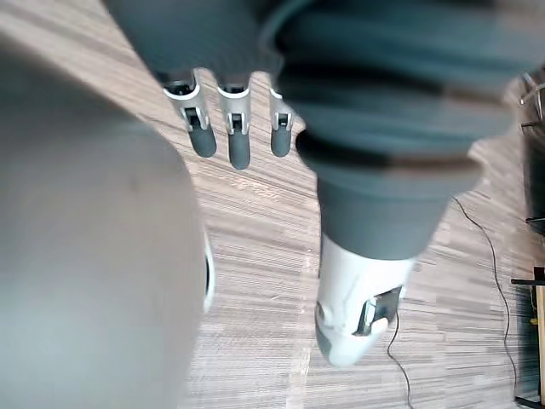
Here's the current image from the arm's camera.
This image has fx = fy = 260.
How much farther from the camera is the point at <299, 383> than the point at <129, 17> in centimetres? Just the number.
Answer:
56.2
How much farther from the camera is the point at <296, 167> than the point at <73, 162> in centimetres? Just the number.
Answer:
64.2
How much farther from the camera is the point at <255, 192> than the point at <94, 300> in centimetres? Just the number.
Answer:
57.5
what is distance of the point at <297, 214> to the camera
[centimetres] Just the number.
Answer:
70.1
